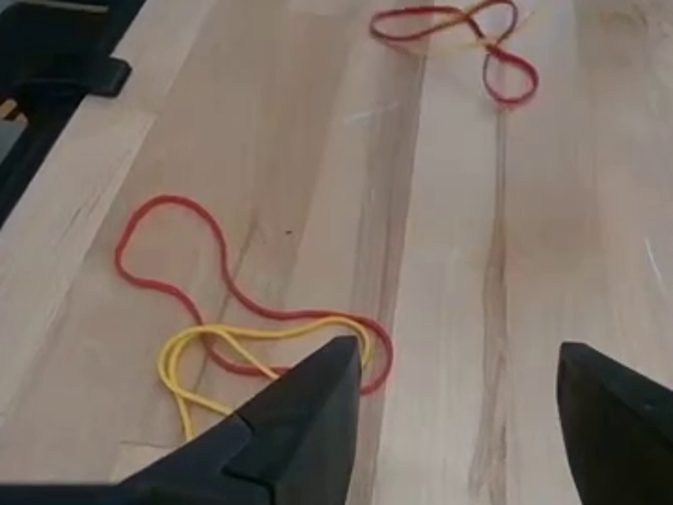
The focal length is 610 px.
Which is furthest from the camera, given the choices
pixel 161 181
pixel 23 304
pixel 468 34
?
pixel 468 34

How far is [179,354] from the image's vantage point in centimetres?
24.9

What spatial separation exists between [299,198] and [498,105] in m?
0.13

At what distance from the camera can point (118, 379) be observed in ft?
0.81

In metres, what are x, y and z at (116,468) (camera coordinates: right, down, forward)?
(-0.077, 0.077, 0.225)

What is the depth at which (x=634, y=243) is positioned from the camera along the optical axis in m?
0.27

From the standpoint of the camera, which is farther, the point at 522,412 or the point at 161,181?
the point at 161,181

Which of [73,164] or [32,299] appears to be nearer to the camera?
[32,299]

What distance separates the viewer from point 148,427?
233mm

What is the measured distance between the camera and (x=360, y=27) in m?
0.38

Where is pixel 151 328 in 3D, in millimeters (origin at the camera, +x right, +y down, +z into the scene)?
(-74, 31, 258)

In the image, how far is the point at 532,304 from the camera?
10.02 inches

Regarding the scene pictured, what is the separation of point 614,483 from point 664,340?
0.19 metres

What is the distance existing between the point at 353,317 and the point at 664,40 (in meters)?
0.28

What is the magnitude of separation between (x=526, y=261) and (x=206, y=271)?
0.14 meters

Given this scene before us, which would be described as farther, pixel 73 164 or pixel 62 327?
pixel 73 164

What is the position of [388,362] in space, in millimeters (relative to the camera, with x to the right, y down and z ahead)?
(22, 44, 242)

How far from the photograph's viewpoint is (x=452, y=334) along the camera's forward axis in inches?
9.77

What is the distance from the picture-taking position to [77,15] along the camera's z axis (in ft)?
6.24

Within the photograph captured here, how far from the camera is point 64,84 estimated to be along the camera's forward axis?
34.8cm

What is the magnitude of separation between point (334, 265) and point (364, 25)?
0.19 m

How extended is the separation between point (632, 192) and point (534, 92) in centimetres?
8.6

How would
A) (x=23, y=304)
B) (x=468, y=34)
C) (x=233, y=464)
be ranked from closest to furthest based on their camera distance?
(x=233, y=464)
(x=23, y=304)
(x=468, y=34)
